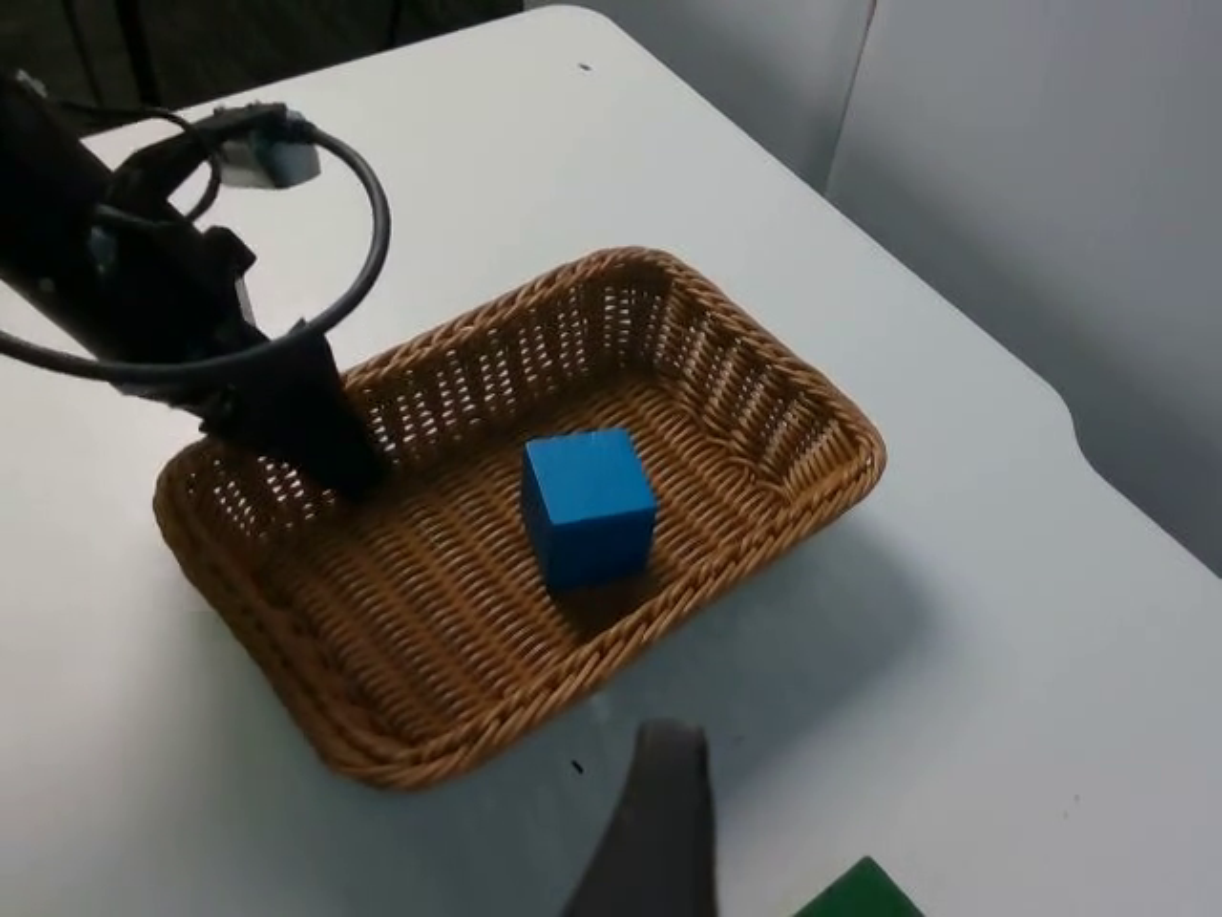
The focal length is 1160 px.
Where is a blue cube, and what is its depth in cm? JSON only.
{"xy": [587, 497], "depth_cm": 51.7}
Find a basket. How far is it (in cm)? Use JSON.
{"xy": [396, 616], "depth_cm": 53.3}
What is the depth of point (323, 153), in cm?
75.2
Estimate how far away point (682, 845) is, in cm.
9.1
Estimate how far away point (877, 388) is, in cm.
66.9
